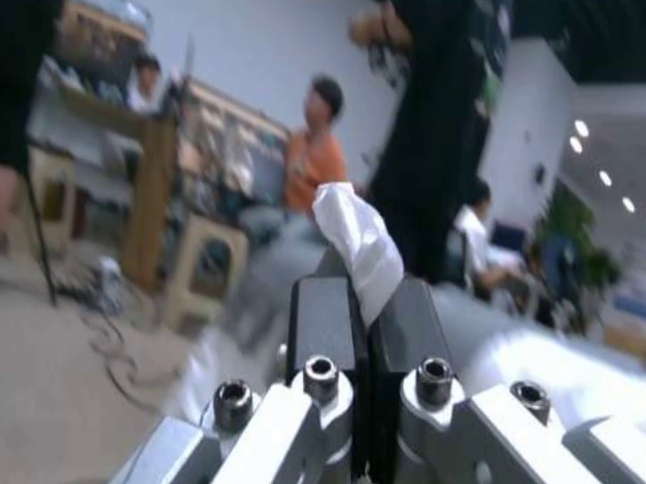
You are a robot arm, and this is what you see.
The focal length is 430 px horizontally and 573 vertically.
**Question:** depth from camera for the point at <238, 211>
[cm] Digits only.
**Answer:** 193.0

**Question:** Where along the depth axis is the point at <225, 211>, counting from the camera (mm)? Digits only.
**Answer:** 1902

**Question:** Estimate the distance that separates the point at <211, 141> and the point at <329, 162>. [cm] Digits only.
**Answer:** 57.3

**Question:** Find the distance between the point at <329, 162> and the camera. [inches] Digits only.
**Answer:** 83.4

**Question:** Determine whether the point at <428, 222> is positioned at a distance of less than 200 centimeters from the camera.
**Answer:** yes

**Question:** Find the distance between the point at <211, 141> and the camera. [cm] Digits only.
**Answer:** 185.1

